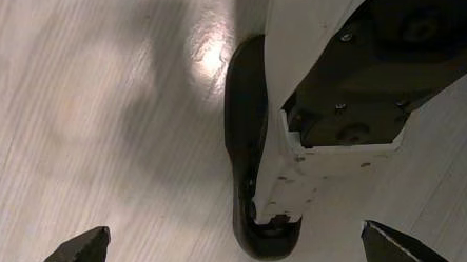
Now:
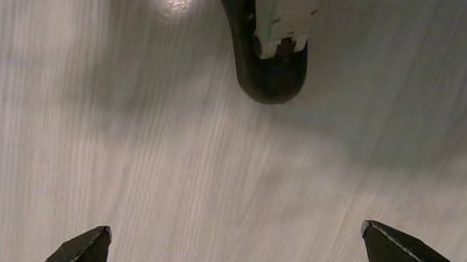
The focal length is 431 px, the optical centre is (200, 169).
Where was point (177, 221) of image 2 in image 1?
out of view
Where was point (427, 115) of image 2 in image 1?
out of view
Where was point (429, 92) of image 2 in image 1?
out of view
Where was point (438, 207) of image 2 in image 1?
out of view
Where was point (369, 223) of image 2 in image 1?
on the gripper
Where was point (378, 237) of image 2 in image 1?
on the gripper
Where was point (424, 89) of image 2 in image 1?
out of view
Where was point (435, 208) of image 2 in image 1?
out of view
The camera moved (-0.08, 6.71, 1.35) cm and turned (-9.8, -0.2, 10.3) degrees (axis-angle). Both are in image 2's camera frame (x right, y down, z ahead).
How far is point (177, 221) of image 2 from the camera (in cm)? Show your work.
Match in image 1: out of view, so can't triangulate
Depth ≈ 50.5 cm
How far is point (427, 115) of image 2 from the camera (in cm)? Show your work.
Match in image 1: out of view, so can't triangulate
Depth ≈ 46.0 cm
